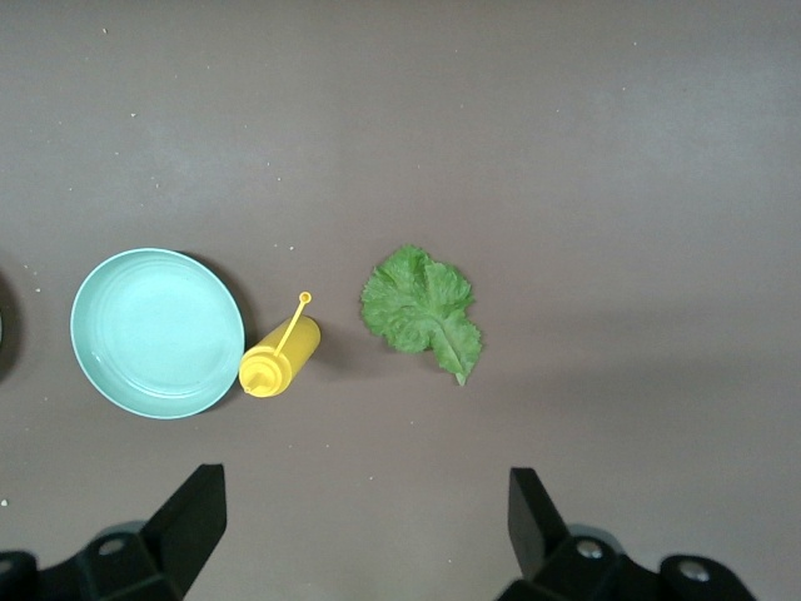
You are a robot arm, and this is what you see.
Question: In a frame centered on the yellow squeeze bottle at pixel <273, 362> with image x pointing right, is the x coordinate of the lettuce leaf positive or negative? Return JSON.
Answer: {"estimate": "positive"}

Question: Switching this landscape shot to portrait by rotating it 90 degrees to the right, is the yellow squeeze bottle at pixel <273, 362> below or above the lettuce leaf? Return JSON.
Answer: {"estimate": "above"}

